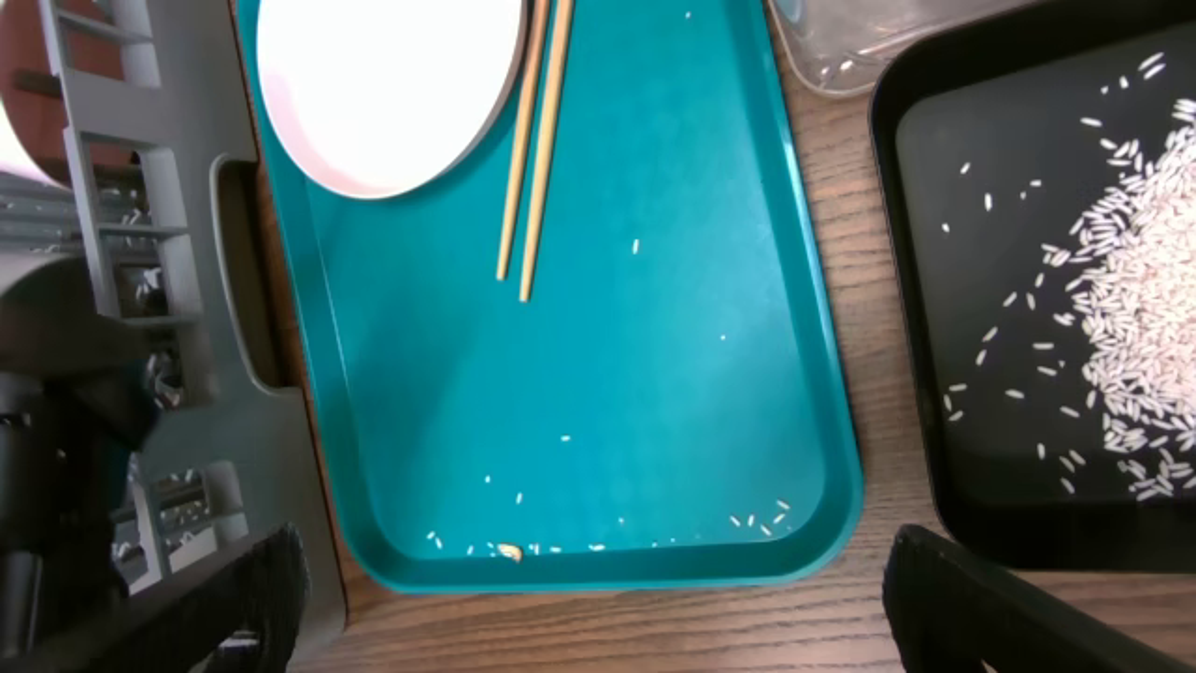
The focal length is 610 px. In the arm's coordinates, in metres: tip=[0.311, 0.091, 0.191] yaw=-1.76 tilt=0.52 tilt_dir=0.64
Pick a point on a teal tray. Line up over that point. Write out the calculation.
Teal tray: at (632, 400)
Spot straight below the gripper: (764, 378)
Error right in the picture ≈ -0.063 m
Error up in the picture ≈ -0.015 m
Picture right, in the arm's axes = (cos(yaw), sin(yaw)) = (cos(-1.76), sin(-1.76)) = (-0.188, -0.982)
Picture up, in the arm's axes = (-sin(yaw), cos(yaw)) = (0.982, -0.188)
Move = error right × picture right + error up × picture up = -0.063 × (-0.188, -0.982) + (-0.015) × (0.982, -0.188) = (-0.003, 0.065) m
New position = tip + move = (0.311, 0.091) + (-0.003, 0.065) = (0.308, 0.156) m
Distance to move = √((-0.003)² + 0.065²) = 0.065 m
Lined up to begin with (within 0.02 m)? 0.065 ≥ 0.02, so no
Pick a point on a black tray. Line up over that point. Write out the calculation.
Black tray: at (985, 94)
Spot straight below the gripper: (764, 378)
Error right in the picture ≈ 0.079 m
Error up in the picture ≈ 0.117 m
Picture right, in the arm's axes = (cos(yaw), sin(yaw)) = (cos(-1.76), sin(-1.76)) = (-0.188, -0.982)
Picture up, in the arm's axes = (-sin(yaw), cos(yaw)) = (0.982, -0.188)
Move = error right × picture right + error up × picture up = 0.079 × (-0.188, -0.982) + 0.117 × (0.982, -0.188) = (0.100, -0.100) m
New position = tip + move = (0.311, 0.091) + (0.100, -0.100) = (0.411, -0.009) m
Distance to move = √(0.100² + (-0.100)²) = 0.141 m
Lined up to begin with (within 0.02 m)? 0.141 ≥ 0.02, so no
